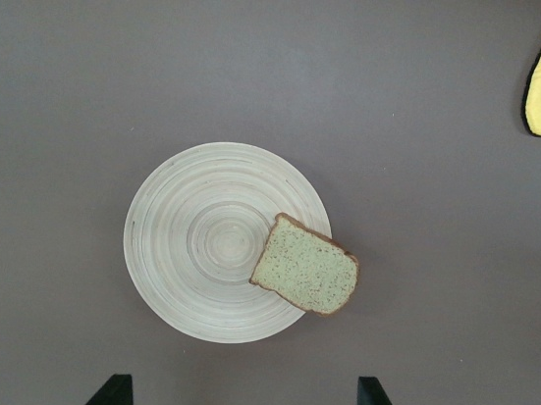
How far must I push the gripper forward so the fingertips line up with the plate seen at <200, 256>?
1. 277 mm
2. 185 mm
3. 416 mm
3.
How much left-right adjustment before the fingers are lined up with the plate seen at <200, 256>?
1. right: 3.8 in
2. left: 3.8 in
2.
